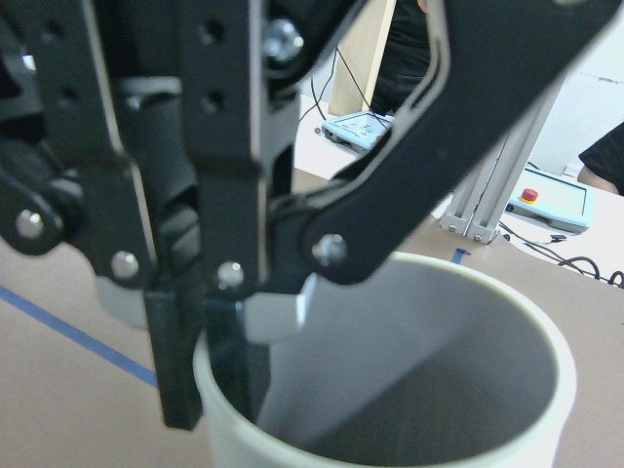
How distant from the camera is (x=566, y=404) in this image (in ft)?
0.273

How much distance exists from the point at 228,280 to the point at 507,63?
0.188ft

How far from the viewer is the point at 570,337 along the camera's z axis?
45.4 cm

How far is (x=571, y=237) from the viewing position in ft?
2.825

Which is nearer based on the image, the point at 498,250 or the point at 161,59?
the point at 161,59

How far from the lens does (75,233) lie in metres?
0.086

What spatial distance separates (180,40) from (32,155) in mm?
44

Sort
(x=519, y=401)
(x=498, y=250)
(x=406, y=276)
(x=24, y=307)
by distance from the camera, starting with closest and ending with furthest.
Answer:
(x=519, y=401) < (x=406, y=276) < (x=24, y=307) < (x=498, y=250)

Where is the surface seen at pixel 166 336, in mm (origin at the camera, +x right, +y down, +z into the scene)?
(-30, 21, 92)

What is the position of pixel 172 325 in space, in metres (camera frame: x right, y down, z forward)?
(-0.028, 0.019, 0.090)

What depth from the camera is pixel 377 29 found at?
1116mm

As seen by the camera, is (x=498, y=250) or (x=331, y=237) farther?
(x=498, y=250)

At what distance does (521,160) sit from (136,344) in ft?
1.439

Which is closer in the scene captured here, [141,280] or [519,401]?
[141,280]

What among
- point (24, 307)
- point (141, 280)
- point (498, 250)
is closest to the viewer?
point (141, 280)

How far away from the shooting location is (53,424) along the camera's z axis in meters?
0.284

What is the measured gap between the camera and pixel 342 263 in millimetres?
81

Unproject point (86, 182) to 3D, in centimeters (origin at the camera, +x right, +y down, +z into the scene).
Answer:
(-4.0, -0.9, 7.9)

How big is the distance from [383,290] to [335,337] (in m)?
0.022

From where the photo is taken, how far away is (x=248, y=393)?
0.093 metres

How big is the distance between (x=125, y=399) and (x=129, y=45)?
294mm

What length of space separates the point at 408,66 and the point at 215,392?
150.5 centimetres

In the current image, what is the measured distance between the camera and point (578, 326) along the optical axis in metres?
0.474
